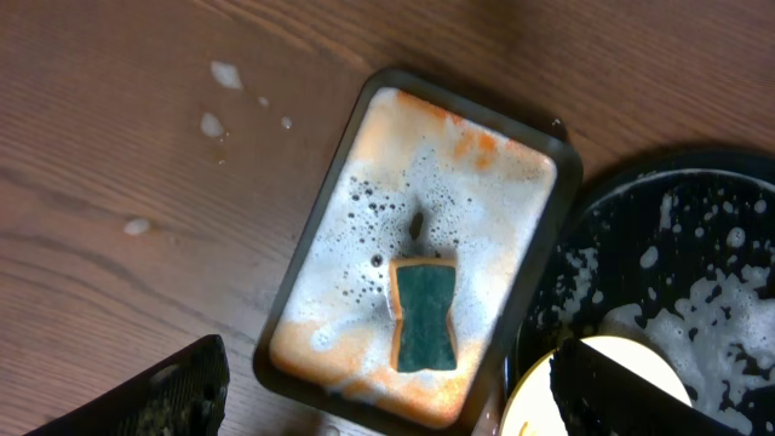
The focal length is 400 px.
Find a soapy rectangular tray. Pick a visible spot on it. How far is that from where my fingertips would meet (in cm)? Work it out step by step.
Where the fingertips would meet: pixel (385, 357), depth ≈ 9.5 cm
Soapy rectangular tray: pixel (367, 416), depth ≈ 33.9 cm
Ahead = object depth - fingertip depth = 33.9 - 9.5 = 24.4 cm
Right of the fingertips ≈ -1.8 cm
Down from the fingertips ≈ 13.7 cm
Straight-line distance = √(ahead² + right² + down²) = √(24.4² + (-1.8)² + 13.7²) = 28.0 cm
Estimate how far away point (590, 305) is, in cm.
35.6
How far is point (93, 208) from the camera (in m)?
0.34
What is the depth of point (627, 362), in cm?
34.8
